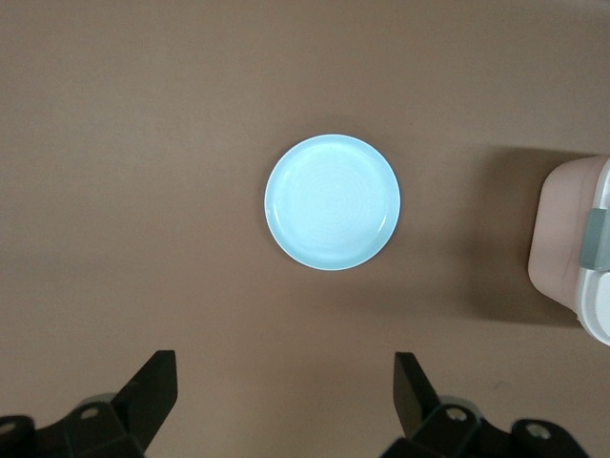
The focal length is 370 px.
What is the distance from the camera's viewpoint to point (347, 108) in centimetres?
51.0

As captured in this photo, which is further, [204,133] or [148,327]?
[148,327]

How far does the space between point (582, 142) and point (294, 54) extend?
42.7 centimetres

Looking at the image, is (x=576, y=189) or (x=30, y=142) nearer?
(x=576, y=189)

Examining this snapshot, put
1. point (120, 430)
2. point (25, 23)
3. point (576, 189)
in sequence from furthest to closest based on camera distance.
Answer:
point (25, 23), point (576, 189), point (120, 430)

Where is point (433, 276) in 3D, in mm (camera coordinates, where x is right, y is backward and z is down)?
(185, -544, 64)

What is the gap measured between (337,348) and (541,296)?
318 mm

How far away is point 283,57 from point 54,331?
51.2 cm

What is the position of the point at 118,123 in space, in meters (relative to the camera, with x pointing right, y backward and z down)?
(-0.259, -0.502, -0.150)

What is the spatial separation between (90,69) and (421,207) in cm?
49.3

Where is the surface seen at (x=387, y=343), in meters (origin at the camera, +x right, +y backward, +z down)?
(0.120, -0.555, 0.165)

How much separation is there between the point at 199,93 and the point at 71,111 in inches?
6.97

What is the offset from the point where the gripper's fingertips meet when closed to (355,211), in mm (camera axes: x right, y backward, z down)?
(77, -358, -93)

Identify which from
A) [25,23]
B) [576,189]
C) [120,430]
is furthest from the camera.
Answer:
[25,23]

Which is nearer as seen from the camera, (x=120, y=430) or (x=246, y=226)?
(x=120, y=430)

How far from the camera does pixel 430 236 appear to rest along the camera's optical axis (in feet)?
1.759

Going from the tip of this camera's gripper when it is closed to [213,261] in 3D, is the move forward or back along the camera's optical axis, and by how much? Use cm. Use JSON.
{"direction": "forward", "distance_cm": 36.7}

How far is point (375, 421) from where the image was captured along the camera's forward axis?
1.875ft

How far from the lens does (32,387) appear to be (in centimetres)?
54.8

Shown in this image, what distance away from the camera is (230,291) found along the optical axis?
538mm

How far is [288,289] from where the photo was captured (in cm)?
54.0

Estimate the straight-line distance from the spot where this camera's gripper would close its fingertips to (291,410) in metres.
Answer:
0.453

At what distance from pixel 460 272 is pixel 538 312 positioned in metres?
0.139

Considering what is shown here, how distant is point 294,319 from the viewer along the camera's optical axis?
21.49 inches

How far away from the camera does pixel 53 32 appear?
0.485 m

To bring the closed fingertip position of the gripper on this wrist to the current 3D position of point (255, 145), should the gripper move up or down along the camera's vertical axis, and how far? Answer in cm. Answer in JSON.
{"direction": "up", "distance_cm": 18.4}

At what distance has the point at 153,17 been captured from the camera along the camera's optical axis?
486 millimetres
